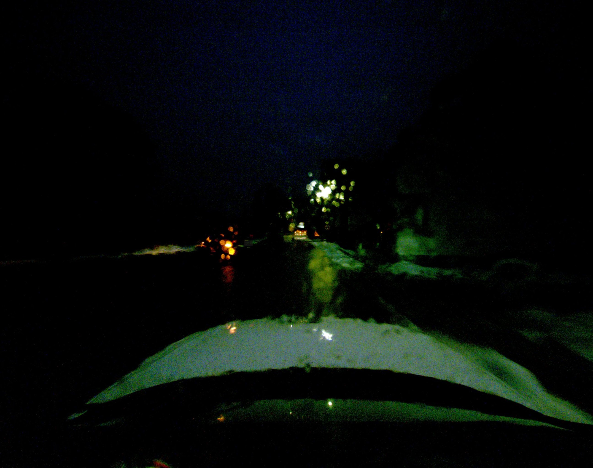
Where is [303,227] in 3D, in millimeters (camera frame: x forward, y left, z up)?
(38766, -576, 814)

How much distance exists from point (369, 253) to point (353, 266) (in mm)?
6121

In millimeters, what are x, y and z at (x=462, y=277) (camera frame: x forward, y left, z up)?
(7915, -5758, -1578)

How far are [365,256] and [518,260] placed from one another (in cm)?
679

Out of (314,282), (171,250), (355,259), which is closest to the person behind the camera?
(314,282)

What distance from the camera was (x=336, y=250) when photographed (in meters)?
16.9

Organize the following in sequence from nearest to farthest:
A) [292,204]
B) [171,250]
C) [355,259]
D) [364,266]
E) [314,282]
[314,282]
[364,266]
[355,259]
[171,250]
[292,204]

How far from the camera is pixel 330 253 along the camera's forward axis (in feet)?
48.5

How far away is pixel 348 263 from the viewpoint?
32.2 ft

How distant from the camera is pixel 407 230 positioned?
1010 centimetres

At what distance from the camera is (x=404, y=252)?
397 inches

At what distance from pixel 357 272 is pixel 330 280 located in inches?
69.6

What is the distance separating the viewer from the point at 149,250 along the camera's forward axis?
2251 centimetres

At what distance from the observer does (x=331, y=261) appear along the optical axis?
1155cm

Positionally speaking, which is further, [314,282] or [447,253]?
[447,253]

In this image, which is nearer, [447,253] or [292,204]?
[447,253]

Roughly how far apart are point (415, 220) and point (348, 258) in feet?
12.0

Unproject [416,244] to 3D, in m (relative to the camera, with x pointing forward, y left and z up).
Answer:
(10.03, -5.23, -0.54)

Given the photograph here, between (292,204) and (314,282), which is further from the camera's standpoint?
(292,204)

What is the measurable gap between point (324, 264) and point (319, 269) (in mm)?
1759

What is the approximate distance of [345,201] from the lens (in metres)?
33.5

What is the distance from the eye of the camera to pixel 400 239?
33.2 ft

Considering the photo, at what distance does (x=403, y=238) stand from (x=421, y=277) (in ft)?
9.53
